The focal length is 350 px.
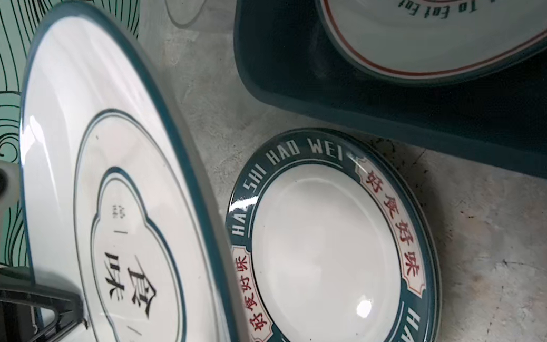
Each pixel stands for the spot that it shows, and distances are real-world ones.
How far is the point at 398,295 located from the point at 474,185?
78 millimetres

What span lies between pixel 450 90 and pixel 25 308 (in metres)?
0.293

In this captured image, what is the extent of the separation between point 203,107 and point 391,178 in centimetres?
27.5

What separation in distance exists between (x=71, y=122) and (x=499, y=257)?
23.2 cm

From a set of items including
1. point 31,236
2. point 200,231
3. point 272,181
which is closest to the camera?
point 200,231

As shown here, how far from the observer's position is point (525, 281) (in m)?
0.204

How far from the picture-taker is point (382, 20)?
24.0 cm

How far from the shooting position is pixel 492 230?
21.4 centimetres

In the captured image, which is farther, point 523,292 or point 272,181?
point 272,181

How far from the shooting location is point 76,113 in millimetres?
139

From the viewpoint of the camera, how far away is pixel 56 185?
175mm

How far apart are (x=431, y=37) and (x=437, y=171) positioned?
7.5 cm

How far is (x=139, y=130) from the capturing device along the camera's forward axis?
108 millimetres

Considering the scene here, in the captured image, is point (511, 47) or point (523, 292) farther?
point (523, 292)

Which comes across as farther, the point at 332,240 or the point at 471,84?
the point at 332,240

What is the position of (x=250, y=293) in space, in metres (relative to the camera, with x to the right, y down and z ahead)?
(-0.023, 0.111, 0.336)

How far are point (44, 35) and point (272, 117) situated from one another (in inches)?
9.04

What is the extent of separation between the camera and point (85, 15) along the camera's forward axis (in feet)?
0.352

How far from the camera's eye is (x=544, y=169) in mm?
136

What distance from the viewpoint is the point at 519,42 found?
0.583ft

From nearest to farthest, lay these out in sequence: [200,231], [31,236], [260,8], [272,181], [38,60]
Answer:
[200,231]
[38,60]
[31,236]
[260,8]
[272,181]

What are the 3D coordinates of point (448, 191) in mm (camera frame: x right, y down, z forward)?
(106, 12, 232)

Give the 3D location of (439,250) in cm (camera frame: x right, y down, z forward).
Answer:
(10.3, 4.8, 23.5)
